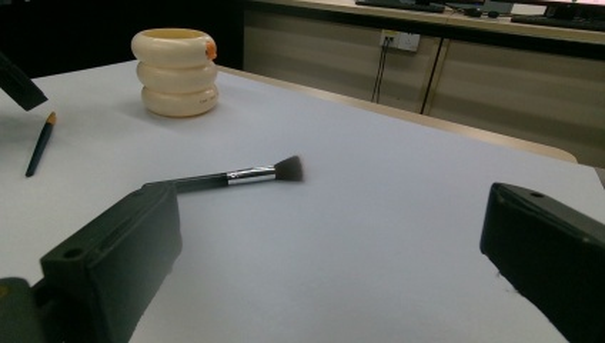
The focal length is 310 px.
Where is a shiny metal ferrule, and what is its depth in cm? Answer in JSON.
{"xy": [261, 173], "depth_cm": 29.8}
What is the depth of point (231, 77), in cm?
57.9
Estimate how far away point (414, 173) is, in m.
0.332
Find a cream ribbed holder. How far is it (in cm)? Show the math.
Pixel: (174, 52)
Opposite edges: (137, 74), (215, 71)
Size in pixels = √((215 − 137)² + (74 − 71)²) = 78 px
Physical size ≈ 9.7 cm
Depth = focal length × physical size ÷ size in pixels = 310 × 9.7 ÷ 78 = 38.6 cm
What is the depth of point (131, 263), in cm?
6.5
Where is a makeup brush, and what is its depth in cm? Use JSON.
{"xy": [286, 170], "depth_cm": 30.2}
